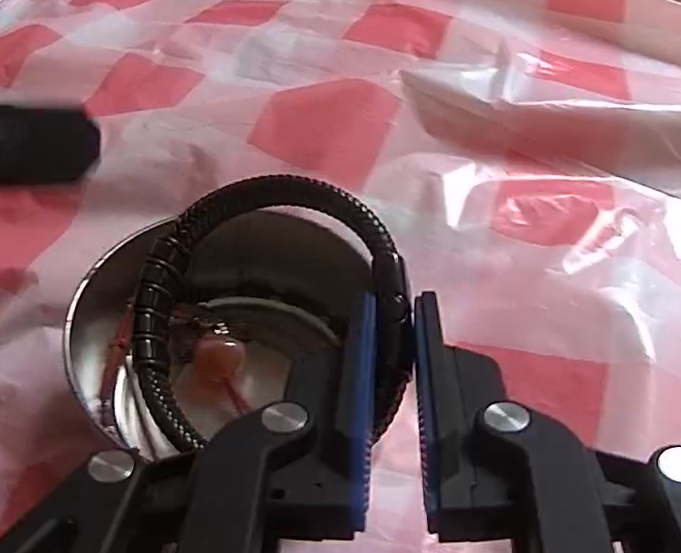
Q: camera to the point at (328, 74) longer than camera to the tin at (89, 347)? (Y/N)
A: Y
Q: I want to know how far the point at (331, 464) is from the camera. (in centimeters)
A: 8.1 cm, roughly.
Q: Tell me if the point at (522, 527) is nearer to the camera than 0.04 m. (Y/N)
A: N
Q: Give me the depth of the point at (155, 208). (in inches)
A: 9.1 in, roughly.
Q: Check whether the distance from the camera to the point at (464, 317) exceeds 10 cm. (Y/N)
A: Y
